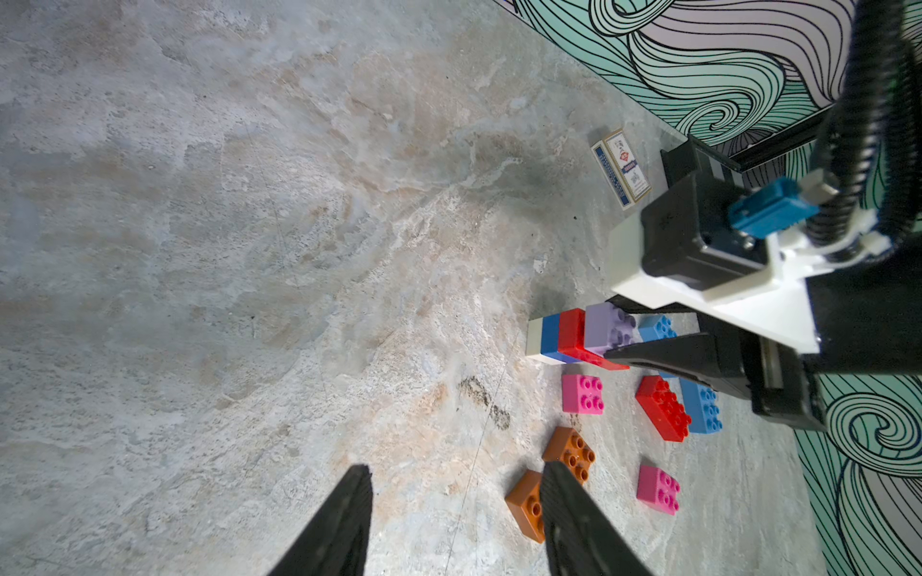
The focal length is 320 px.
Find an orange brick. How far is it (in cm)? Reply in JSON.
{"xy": [523, 500], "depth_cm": 24.3}
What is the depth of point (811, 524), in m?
0.53
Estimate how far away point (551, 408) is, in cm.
29.2
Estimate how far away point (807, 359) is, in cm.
16.0
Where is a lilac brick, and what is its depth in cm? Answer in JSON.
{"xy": [610, 322], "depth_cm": 24.2}
